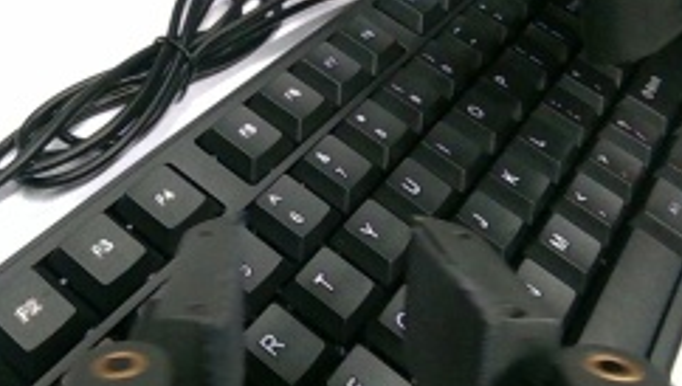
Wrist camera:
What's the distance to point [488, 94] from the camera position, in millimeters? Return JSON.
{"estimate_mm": 186}
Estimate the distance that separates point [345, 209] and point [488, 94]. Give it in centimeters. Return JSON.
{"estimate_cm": 6.4}
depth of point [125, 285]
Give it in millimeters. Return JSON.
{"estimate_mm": 120}
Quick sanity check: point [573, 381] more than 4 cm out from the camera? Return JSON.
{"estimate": true}
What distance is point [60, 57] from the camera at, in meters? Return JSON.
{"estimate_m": 0.181}
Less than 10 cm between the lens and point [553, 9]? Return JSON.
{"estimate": false}
